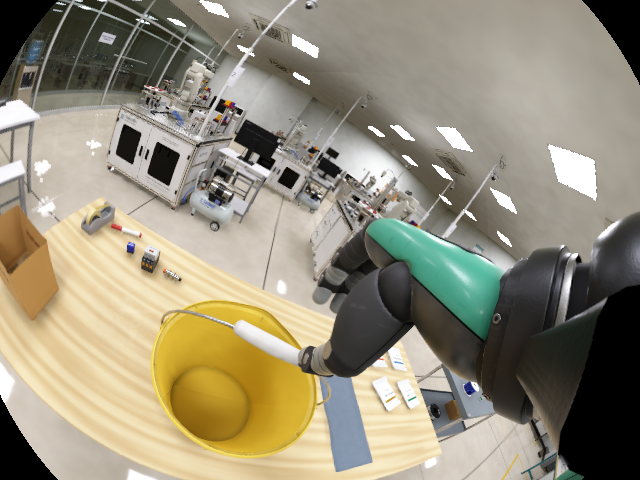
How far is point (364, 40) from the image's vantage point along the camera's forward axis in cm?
189.4

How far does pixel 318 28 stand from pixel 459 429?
4.978 metres

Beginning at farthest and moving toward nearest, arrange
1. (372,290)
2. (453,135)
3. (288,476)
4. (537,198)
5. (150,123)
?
(453,135) > (537,198) > (150,123) > (288,476) > (372,290)

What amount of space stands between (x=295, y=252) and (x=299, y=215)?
4.835 feet

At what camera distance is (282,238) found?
3.106m

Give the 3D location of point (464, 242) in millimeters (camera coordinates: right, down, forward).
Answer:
(6819, 118, 8531)

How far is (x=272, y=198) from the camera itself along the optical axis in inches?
164.72

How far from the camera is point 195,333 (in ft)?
1.147

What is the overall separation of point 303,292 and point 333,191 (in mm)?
7226

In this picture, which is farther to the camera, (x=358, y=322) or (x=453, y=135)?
(x=453, y=135)

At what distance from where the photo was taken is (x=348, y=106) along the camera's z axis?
19.292 feet

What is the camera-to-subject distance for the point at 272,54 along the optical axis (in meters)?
4.263

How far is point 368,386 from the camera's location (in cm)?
69.5

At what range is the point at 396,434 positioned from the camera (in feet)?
1.738

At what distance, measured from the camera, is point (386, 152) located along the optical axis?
28.894 ft

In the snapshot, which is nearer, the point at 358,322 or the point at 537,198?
the point at 358,322

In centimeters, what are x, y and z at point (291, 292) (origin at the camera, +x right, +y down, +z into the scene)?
(-30.7, 56.5, 224.7)

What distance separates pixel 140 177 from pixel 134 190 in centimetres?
17.7

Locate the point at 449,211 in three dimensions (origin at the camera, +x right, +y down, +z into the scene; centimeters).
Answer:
(709.0, -156.0, 1019.6)

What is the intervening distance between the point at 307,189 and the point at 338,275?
182.88 inches

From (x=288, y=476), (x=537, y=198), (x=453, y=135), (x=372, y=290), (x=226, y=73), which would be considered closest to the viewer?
(x=372, y=290)

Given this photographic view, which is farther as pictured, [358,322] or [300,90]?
[300,90]

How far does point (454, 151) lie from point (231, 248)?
4307mm
